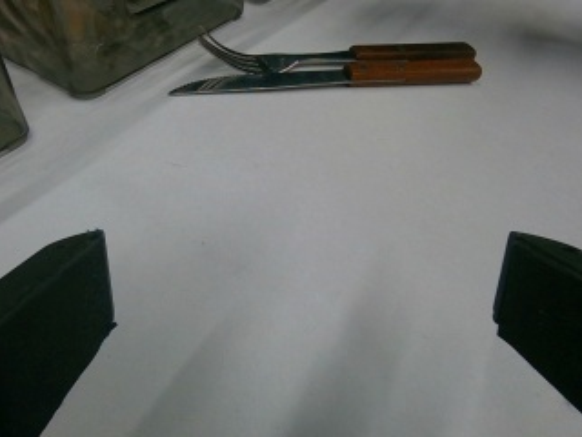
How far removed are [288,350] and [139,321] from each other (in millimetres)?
52

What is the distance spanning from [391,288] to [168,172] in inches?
4.28

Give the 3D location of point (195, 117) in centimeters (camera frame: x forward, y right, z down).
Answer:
(20.4, -5.0, -5.3)

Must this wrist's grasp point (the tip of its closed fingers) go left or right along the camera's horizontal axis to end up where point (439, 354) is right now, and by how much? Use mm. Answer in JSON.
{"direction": "right", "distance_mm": 50}

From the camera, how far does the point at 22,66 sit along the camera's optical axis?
20.4 centimetres

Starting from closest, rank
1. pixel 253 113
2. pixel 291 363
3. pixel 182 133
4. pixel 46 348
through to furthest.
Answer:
1. pixel 46 348
2. pixel 291 363
3. pixel 182 133
4. pixel 253 113

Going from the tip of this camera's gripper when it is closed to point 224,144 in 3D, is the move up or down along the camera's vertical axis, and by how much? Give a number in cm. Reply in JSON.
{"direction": "up", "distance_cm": 4.4}

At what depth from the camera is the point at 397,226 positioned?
0.594ft

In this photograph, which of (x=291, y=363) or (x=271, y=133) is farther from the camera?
(x=271, y=133)

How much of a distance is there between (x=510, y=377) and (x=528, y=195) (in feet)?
0.351

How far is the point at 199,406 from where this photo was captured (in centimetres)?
11.8

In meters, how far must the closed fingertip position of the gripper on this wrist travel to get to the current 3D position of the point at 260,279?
0.042

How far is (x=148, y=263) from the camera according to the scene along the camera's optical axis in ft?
0.476

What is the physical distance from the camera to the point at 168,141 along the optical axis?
0.619 feet

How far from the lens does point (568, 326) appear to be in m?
0.070

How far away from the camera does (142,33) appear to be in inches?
8.10

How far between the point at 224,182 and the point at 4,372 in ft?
0.429

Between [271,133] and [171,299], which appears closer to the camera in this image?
[171,299]

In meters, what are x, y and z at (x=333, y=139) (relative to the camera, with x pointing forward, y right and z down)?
(0.213, 0.022, -0.042)

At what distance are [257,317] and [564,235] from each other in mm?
158

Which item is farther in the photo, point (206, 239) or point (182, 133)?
point (182, 133)

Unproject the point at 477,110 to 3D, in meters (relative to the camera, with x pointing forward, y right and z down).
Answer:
(0.259, 0.119, -0.069)

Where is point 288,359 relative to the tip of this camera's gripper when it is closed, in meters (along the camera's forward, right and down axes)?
(0.019, -0.004, 0.040)

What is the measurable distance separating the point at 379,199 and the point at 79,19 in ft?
0.522

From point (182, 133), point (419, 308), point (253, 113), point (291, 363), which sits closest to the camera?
point (291, 363)

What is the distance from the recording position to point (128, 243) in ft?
0.489

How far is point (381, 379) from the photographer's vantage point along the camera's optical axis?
0.442 ft
